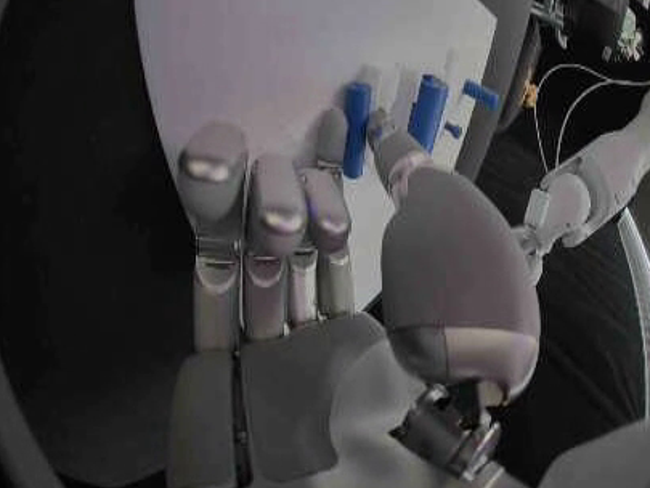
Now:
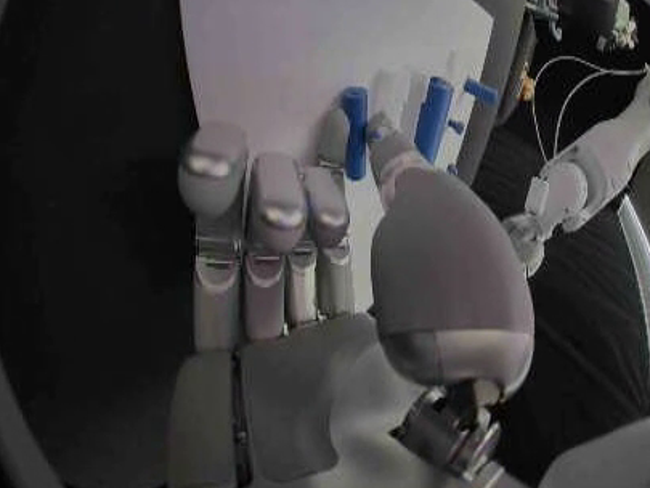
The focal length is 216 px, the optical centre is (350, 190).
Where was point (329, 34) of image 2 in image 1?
[307, 24]
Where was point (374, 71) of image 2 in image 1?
[358, 66]
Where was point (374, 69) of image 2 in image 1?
[359, 65]
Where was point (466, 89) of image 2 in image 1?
[465, 91]
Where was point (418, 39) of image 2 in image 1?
[411, 34]
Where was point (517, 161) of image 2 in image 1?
[519, 169]
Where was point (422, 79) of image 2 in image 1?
[413, 76]
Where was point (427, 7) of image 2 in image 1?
[422, 0]
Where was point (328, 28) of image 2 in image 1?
[305, 17]
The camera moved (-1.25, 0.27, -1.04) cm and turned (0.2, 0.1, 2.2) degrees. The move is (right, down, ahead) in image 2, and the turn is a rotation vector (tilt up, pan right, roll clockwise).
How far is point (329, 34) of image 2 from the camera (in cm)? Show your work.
Same point in image 1: (307, 24)
Lens distortion: too large to triangulate
Estimated depth ~ 10.3 cm
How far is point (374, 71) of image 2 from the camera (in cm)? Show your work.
Same point in image 1: (358, 66)
Lens distortion: too large to triangulate
Estimated depth ~ 13.6 cm
